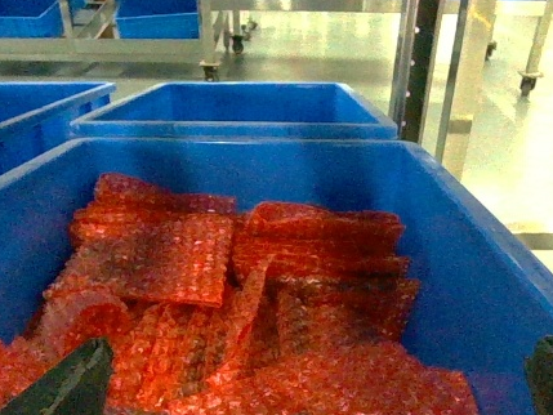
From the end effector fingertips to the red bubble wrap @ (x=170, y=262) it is 32.0cm.
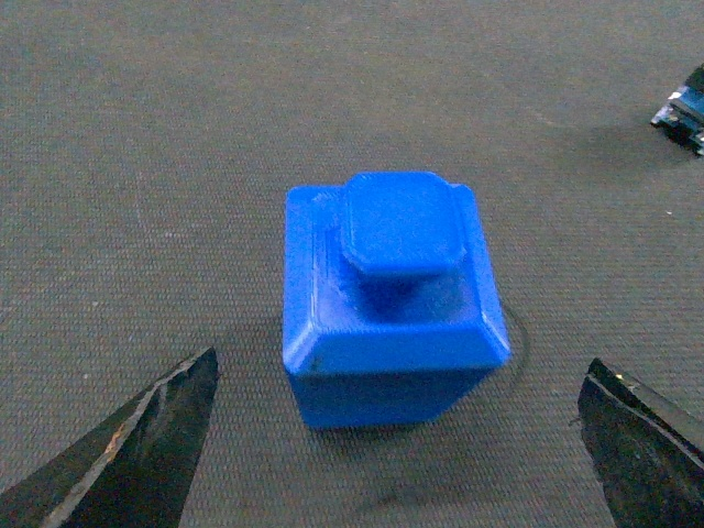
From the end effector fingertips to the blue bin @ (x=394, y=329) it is 1.7cm.
